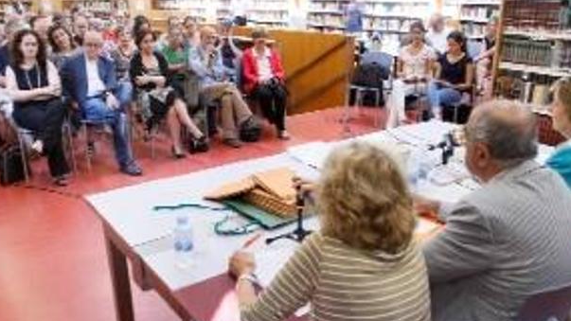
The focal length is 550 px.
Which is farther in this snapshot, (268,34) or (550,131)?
(268,34)

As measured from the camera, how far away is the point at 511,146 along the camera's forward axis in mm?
1413

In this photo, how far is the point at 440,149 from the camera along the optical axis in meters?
2.76

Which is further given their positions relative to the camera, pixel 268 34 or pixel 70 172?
pixel 268 34

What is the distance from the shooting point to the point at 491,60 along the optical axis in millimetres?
5949

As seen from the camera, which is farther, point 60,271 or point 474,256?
point 60,271

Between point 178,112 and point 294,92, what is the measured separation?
2.73 metres

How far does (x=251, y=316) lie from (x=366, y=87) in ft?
19.1

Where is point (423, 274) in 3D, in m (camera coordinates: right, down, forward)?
(0.31, 0.26, 1.25)

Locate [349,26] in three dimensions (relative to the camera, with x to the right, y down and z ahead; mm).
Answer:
(1477, -3063, 12544)

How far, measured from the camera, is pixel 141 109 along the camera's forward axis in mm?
5459

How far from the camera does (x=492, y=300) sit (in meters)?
1.34

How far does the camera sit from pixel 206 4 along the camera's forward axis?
19148 mm

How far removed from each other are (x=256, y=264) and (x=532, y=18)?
4468 millimetres

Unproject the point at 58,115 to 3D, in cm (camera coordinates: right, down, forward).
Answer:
(-192, -38, 465)

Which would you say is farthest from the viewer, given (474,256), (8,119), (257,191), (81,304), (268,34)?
(268,34)

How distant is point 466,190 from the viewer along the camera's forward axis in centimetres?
225

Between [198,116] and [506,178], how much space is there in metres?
4.70

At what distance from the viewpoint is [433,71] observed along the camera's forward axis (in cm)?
623

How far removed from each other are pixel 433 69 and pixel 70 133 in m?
3.92

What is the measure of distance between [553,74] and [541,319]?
425 cm

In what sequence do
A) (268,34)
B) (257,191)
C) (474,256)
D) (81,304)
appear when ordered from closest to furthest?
(474,256)
(257,191)
(81,304)
(268,34)

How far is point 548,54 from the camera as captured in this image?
4.93 m
